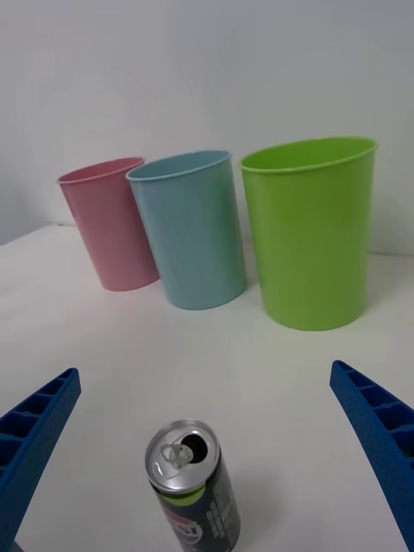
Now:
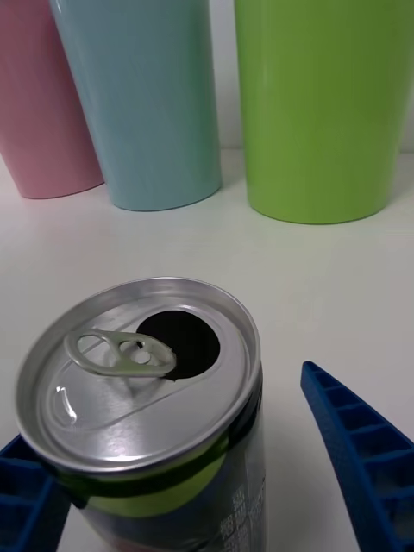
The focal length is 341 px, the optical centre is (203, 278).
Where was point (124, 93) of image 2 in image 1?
[176, 240]
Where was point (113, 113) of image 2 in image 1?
[169, 250]
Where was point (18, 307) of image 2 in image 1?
[111, 388]
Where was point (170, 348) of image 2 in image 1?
[191, 450]
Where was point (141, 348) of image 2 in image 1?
[182, 450]
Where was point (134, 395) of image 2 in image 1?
[179, 468]
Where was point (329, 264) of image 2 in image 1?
[309, 366]
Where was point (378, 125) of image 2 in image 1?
[343, 270]
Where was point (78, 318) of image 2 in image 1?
[160, 435]
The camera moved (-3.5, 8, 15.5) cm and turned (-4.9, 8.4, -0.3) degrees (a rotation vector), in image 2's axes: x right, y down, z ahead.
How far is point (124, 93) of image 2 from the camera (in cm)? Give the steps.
Match in image 1: (176, 240)
Lens distortion: small
Without the rotation = (176, 240) rotated by (4.9, -8.4, 0.3) degrees = (124, 209)
Shift in y = 209 - 93 = 116 px
Pixels from centre = 209 - 278 = -69 px
Depth = (focal length * move down - pixels from centre * move ahead) / shift = (341 * 8 - (-69) * 15.5) / 116 = (2728 - (-1069.5)) / 116 = 3797.5 / 116 = 32.7 cm
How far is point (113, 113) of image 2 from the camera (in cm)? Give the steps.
Match in image 1: (169, 250)
Lens distortion: small
Without the rotation = (169, 250) rotated by (4.9, -8.4, 0.3) degrees = (117, 219)
Shift in y = 219 - 113 = 106 px
Pixels from centre = 219 - 278 = -59 px
Depth = (focal length * move down - pixels from centre * move ahead) / shift = (341 * 8 - (-59) * 15.5) / 106 = (2728 - (-914.5)) / 106 = 3642.5 / 106 = 34.4 cm
